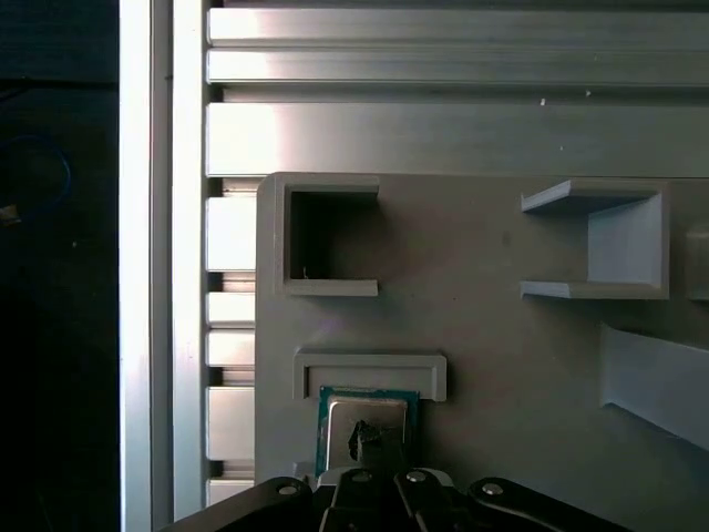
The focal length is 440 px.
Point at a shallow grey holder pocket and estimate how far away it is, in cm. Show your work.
Position in the image: (626, 213)
Endpoints: (594, 180), (594, 298)
Span in pixels = 298 − 180 = 118 px
Physical span ≈ 3.8 cm
Distance from the camera = focal length × physical span / span in pixels = 440 × 3.8 / 118 = 14.2 cm
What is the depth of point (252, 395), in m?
0.185
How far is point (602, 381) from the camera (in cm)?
17.8
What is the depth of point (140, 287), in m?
0.184
